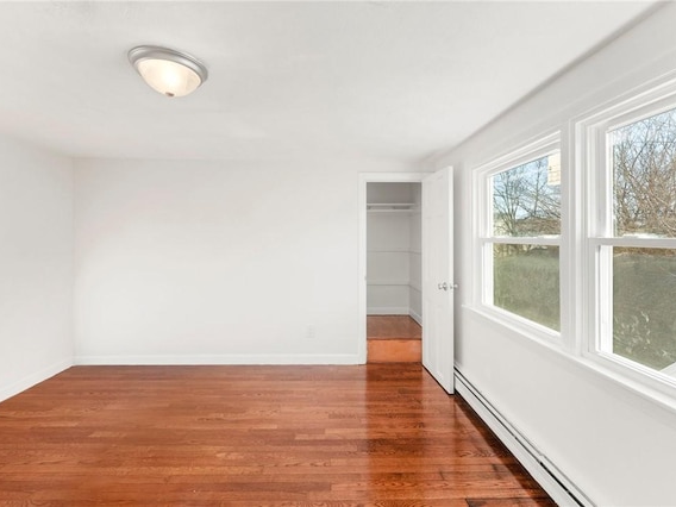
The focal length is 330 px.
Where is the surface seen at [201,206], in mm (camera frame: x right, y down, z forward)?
(-1508, -518, 3645)

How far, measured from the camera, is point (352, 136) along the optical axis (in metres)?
2.81

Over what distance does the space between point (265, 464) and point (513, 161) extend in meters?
2.63

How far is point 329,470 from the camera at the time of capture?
198cm

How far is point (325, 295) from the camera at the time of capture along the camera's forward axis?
12.3 feet

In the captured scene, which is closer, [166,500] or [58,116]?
[166,500]

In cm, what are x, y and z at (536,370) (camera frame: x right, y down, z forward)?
(118, 70, 204)

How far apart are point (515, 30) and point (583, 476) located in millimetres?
2070

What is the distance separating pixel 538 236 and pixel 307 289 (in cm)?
230

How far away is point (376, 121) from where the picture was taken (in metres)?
2.49

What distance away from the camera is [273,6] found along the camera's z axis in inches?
49.5

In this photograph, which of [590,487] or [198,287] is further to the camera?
[198,287]

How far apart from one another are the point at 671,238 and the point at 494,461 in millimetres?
1576

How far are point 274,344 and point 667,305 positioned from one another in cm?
320

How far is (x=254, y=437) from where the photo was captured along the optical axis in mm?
2309

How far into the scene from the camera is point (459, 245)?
3197 mm

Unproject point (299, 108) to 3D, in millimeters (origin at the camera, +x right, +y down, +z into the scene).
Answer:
(-264, -970, 2239)

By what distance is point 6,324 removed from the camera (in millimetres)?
2807

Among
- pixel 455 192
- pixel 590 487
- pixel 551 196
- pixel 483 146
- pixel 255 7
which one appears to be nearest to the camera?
pixel 255 7

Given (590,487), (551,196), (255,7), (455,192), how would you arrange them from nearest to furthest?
(255,7) < (590,487) < (551,196) < (455,192)

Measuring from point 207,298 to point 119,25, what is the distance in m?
2.78

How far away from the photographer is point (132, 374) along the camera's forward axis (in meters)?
3.37

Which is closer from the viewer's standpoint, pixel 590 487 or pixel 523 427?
pixel 590 487
